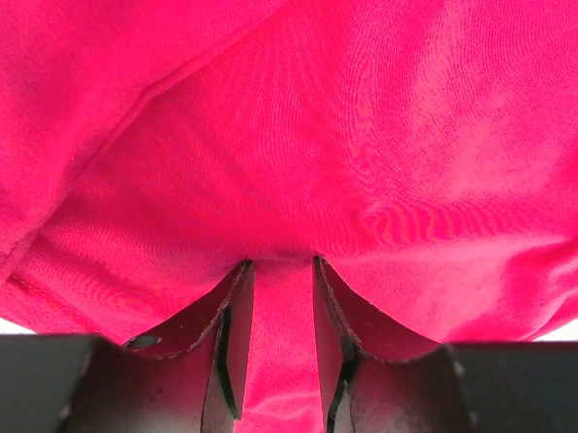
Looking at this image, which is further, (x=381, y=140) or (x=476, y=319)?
(x=476, y=319)

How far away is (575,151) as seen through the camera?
137mm

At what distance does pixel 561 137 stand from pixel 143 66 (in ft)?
0.45

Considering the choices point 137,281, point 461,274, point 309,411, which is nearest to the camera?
point 137,281

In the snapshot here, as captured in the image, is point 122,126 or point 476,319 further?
point 476,319

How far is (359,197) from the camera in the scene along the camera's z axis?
13.7 centimetres

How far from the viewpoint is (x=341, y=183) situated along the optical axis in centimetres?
13.4

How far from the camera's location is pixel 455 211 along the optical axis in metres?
0.15

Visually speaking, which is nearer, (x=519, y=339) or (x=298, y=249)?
(x=298, y=249)

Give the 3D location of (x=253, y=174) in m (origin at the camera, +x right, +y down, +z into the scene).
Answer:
(-0.012, -0.014, 0.128)

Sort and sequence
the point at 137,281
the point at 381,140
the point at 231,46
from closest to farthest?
the point at 231,46 → the point at 381,140 → the point at 137,281

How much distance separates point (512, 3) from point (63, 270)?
174mm

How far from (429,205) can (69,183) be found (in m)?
0.12

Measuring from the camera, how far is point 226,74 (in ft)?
0.36

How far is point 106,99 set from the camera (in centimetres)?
10.2

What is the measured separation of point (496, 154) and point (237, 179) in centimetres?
9.1

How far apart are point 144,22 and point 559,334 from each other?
24.3cm

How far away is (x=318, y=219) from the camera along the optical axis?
0.14 meters

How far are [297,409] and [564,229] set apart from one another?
0.15 m

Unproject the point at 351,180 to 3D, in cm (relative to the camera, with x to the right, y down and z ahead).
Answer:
(2.2, -1.2, 13.4)

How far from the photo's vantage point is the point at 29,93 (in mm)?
104

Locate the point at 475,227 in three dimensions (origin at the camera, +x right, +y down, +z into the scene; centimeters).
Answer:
(7.2, 0.4, 14.8)

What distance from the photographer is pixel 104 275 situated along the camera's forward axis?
14.8cm
